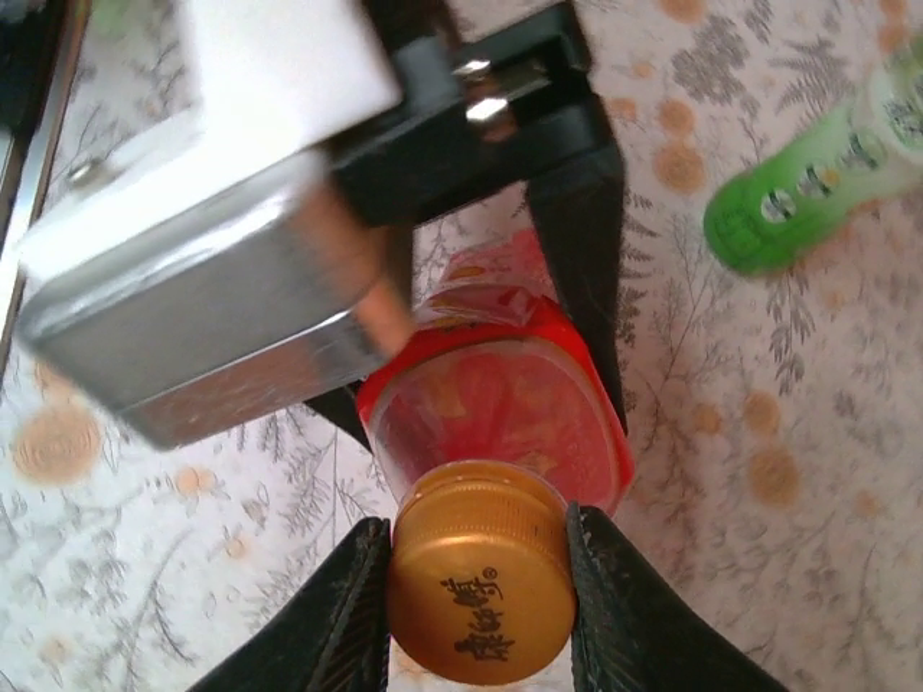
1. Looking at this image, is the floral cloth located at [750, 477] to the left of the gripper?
no
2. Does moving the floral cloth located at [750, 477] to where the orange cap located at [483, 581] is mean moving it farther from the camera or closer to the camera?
closer
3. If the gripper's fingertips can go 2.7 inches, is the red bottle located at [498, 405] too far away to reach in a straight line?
no
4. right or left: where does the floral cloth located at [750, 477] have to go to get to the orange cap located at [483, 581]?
left
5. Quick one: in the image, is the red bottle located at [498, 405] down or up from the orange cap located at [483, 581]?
up
